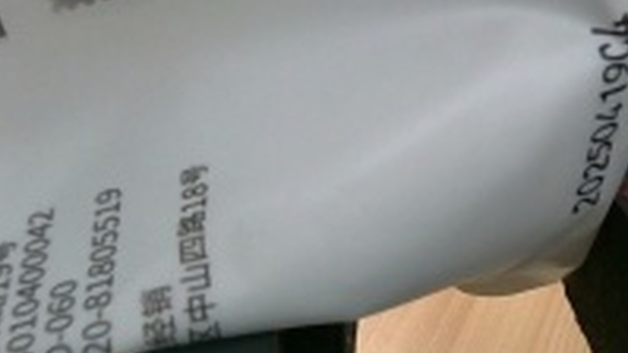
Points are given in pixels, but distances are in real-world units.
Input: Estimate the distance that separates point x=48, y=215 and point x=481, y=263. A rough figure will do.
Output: 4 cm
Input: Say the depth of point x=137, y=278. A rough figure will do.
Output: 7 cm
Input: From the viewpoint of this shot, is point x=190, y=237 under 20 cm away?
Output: yes
